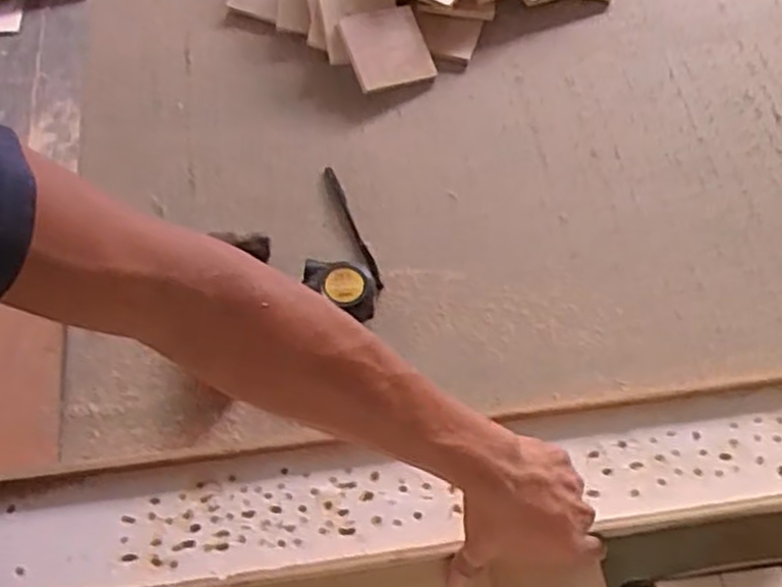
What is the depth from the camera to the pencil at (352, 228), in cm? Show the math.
Opposite edges: (324, 167), (383, 288)
Actual span parallel to the image plane ≈ 13.6 cm
Span in pixels = sqrt((383 - 324)^2 + (288 - 167)^2) = 135 px
Focal length ≈ 770 px
Depth = focal length * actual span / span in pixels = 770 * 13.6 / 135 = 77.6 cm
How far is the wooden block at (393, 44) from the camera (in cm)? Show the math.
Opposite edges: (349, 57), (423, 39)
Actual span parallel to the image plane ≈ 8.7 cm
Span in pixels = sqrt((423 - 349)^2 + (57 - 39)^2) = 76 px
Depth = focal length * actual span / span in pixels = 770 * 8.7 / 76 = 88.1 cm
